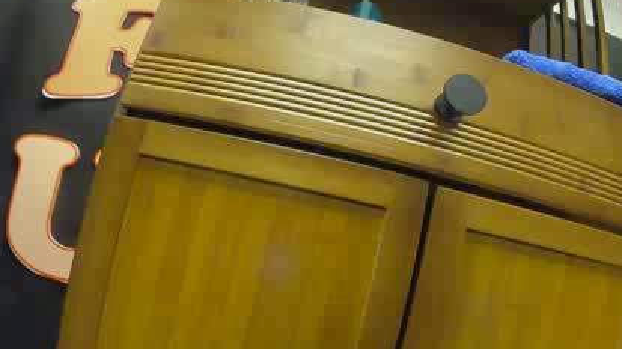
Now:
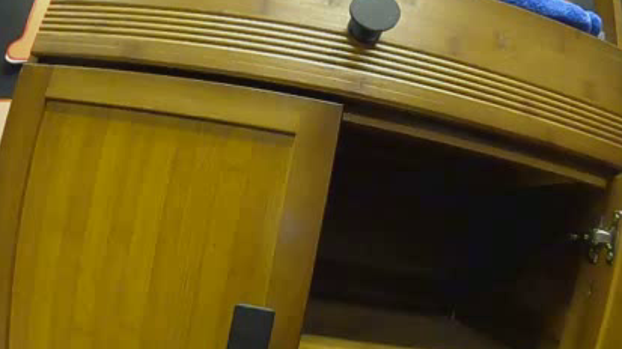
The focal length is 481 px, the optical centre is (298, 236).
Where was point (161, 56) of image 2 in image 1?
[260, 122]
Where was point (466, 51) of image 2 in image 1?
[533, 132]
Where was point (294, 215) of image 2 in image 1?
[382, 282]
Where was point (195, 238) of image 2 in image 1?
[289, 301]
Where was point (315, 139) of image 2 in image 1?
[405, 214]
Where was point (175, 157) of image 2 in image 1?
[273, 223]
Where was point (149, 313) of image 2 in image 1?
out of view
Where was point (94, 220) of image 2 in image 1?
[189, 280]
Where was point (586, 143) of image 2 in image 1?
out of view
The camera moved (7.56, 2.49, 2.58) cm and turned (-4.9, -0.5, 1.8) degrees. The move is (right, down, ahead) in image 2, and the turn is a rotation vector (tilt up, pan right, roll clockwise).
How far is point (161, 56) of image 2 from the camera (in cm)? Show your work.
Same point in image 1: (260, 122)
Lens distortion: too large to triangulate
Estimated depth ≈ 34.2 cm
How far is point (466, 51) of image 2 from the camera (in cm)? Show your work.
Same point in image 1: (533, 132)
Lens distortion: too large to triangulate
Estimated depth ≈ 35.1 cm
